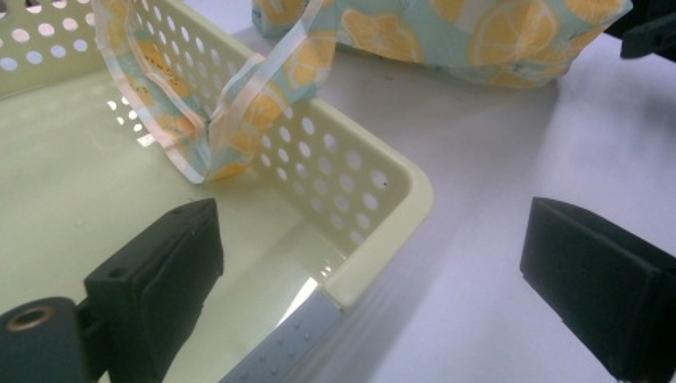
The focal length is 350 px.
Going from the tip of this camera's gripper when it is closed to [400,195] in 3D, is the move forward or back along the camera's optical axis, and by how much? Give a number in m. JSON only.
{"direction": "forward", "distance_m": 0.032}

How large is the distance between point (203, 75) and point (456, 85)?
0.23 meters

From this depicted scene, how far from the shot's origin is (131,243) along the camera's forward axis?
70mm

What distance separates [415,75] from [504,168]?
12.4 cm

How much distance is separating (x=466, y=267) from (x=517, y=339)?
46 millimetres

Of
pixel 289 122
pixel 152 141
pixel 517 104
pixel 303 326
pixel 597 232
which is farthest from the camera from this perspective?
pixel 517 104

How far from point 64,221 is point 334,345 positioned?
6.52 inches

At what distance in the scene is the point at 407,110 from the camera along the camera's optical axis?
0.971 feet

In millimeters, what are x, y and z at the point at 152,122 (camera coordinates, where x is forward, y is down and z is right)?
(226, -46, -122)

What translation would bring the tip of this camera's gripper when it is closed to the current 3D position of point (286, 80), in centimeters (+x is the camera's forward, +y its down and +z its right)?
(4.1, -5.7, -3.3)

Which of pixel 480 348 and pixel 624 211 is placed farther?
pixel 624 211

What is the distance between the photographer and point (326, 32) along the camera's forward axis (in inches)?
5.85

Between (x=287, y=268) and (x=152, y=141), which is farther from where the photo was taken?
(x=152, y=141)

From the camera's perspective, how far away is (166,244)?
0.07 m

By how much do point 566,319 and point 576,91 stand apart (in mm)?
359

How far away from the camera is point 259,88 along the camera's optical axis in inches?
6.08

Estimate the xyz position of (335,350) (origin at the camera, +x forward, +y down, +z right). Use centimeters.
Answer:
(17.3, 7.9, -0.1)

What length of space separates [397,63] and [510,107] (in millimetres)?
114

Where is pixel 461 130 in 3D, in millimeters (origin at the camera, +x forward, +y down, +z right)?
(290, -52, 103)

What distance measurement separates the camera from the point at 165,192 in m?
0.21

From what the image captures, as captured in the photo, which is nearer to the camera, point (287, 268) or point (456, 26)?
point (287, 268)

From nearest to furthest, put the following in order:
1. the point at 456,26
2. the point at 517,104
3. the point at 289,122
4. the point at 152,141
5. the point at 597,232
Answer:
the point at 597,232 → the point at 289,122 → the point at 152,141 → the point at 456,26 → the point at 517,104

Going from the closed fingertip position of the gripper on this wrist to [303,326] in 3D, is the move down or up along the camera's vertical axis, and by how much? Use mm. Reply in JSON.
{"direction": "down", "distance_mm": 30}

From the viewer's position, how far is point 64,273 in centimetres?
17.7

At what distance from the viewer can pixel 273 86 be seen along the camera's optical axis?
6.10 inches

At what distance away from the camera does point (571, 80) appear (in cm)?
36.3

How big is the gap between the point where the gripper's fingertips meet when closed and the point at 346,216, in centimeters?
7.1
